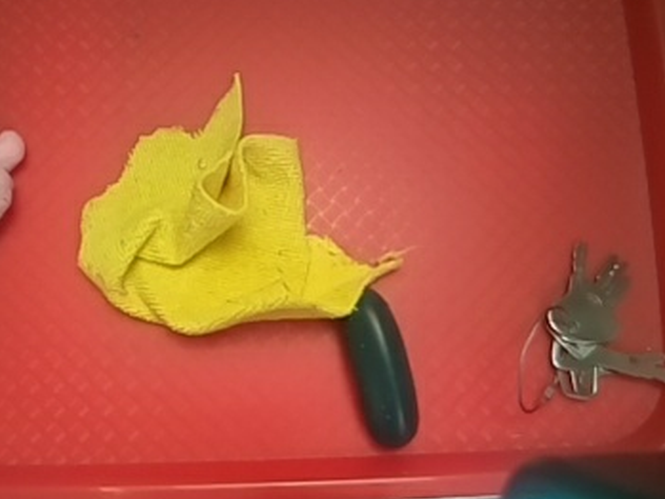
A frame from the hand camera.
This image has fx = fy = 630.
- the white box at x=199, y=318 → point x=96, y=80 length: No white box in this image.
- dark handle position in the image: x=380, y=368
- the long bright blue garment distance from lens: No long bright blue garment visible.
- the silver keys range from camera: 300 mm.
